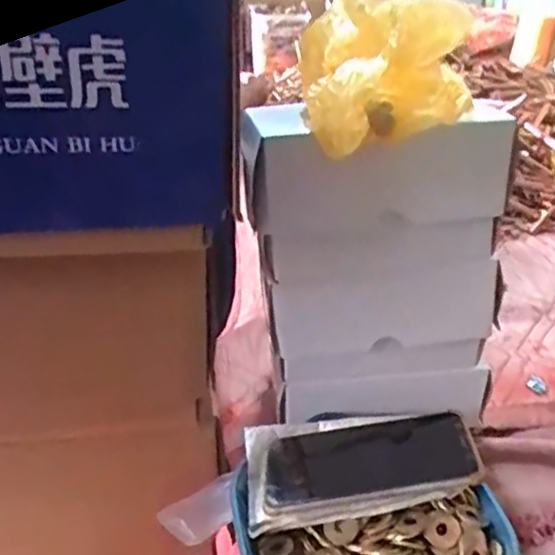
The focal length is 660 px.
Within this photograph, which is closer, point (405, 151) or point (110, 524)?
point (405, 151)

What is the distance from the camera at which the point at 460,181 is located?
0.453m

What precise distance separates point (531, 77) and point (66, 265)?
43.89 inches

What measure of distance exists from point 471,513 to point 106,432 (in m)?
0.284

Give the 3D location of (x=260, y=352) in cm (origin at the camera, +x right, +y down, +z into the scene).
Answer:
(-1.8, 8.1, 70.8)

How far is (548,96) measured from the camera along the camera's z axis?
3.711 ft

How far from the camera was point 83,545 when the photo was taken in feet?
1.810

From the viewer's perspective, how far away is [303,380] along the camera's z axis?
0.540 meters

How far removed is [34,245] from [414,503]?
310mm

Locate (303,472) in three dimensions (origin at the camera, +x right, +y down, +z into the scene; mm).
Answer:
(23, 172, 574)

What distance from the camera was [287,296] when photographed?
0.485 meters

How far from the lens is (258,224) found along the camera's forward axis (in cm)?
47.8

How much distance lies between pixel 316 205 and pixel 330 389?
0.179m

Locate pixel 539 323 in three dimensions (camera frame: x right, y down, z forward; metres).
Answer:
(0.310, 0.054, 0.770)

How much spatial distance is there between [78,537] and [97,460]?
0.256 ft

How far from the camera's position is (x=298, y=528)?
47.5cm

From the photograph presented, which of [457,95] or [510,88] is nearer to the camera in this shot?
[457,95]

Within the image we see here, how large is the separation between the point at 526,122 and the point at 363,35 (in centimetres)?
72.1

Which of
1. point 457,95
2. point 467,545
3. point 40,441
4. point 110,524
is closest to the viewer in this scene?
point 457,95

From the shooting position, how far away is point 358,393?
1.800 ft

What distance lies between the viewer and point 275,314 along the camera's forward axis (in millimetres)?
498

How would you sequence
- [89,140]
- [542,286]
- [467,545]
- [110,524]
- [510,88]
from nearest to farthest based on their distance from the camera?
[89,140] < [467,545] < [110,524] < [542,286] < [510,88]

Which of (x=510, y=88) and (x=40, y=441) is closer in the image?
(x=40, y=441)
